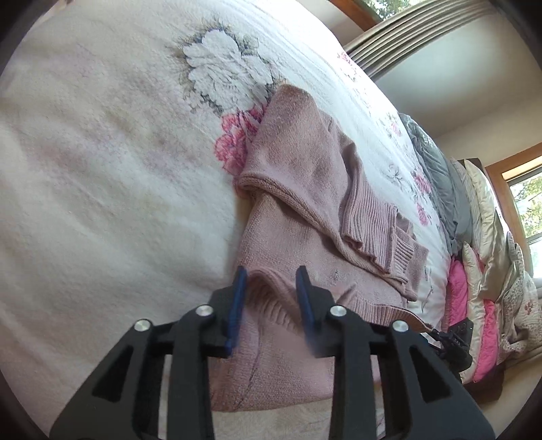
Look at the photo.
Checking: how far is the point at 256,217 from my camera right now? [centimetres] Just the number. 18.4
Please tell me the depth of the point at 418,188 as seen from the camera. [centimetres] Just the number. 62.2
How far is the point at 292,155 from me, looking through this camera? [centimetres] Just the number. 22.3
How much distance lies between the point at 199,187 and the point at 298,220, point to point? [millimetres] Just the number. 110
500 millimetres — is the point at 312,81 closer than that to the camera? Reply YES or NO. YES
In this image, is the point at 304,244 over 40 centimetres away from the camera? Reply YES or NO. NO
